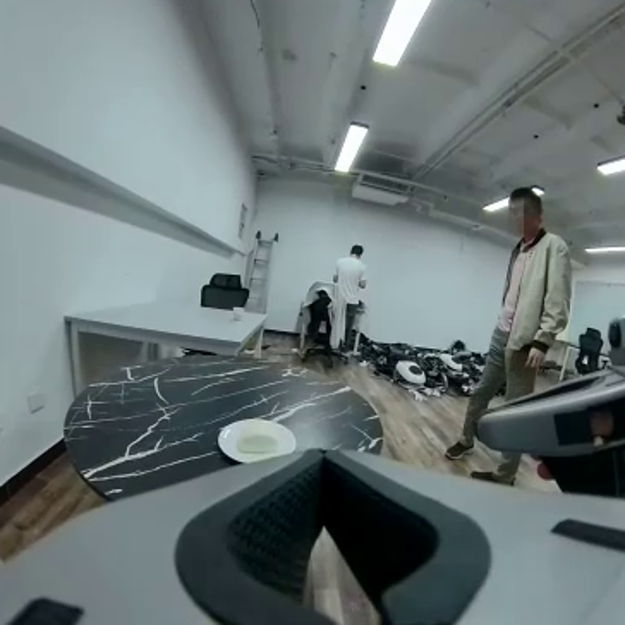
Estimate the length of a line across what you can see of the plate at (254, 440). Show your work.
Physical size ≈ 15.5 cm
Edge pixels: (218, 441), (296, 441)
Size in the image = 296 − 218 = 78 px
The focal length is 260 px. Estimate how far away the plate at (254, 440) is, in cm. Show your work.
Distance = focal length × physical size / size in the image = 260 × 15.5 / 78 = 51.7 cm
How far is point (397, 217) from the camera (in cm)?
472.7
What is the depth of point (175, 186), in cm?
174.1
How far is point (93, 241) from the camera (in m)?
1.132
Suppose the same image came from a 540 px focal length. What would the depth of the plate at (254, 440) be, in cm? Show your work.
Distance = focal length × physical size / size in the image = 540 × 15.5 / 78 = 107.3 cm
